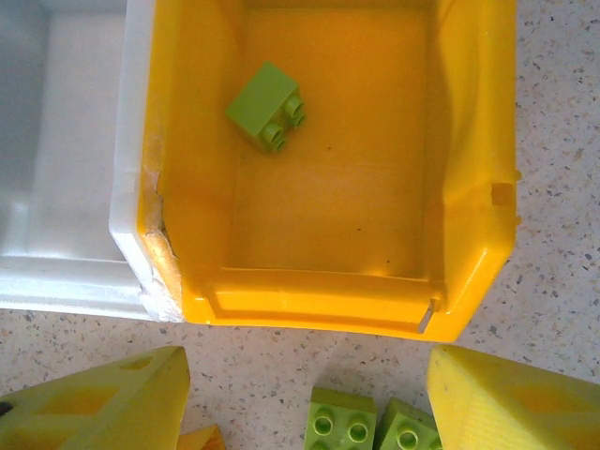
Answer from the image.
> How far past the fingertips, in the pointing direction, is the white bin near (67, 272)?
around 6.9 centimeters
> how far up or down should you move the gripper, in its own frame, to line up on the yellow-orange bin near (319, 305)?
down 2.4 centimeters
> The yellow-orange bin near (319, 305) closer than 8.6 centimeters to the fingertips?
yes
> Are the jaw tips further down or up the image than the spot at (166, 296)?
down
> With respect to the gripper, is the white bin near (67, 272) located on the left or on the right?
left
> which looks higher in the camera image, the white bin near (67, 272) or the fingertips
the white bin near (67, 272)
